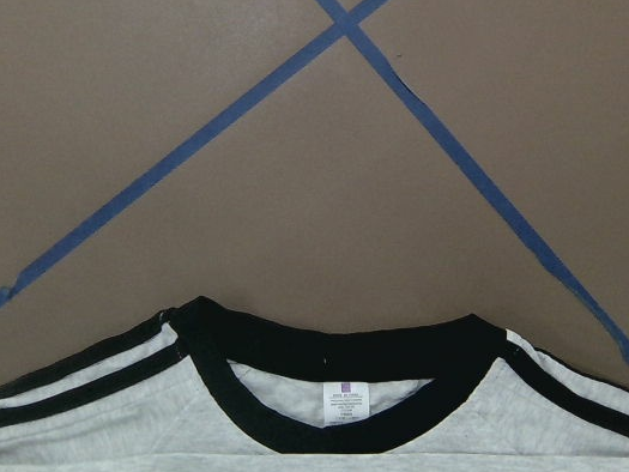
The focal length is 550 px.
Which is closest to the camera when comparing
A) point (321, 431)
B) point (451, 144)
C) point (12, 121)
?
point (321, 431)

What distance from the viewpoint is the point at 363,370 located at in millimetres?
315

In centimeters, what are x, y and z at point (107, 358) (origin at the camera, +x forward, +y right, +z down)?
(32.8, -12.2, 7.2)

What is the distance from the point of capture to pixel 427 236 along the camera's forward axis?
32.3cm

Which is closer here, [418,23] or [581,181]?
[581,181]

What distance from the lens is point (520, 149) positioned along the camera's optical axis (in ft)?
1.066

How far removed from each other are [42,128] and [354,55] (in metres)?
0.201

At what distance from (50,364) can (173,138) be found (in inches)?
6.07

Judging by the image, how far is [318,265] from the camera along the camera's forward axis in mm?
327

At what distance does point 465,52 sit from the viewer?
336mm

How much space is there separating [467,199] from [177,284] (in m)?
0.179

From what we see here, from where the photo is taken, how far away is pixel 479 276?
31.7 centimetres

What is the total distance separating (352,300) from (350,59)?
14.8 centimetres

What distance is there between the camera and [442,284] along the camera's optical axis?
1.045 ft

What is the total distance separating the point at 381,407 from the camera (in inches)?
12.27

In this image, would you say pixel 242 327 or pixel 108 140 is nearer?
pixel 242 327

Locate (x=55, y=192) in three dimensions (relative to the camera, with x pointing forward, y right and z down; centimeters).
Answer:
(34.6, -16.0, -2.7)

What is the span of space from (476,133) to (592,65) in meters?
0.081

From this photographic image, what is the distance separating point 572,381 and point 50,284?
0.307 metres

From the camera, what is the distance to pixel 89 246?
340mm

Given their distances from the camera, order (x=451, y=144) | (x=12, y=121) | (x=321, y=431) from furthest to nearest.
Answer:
(x=12, y=121), (x=451, y=144), (x=321, y=431)

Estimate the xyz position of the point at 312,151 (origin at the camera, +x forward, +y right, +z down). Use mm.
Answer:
(336, -1, -51)
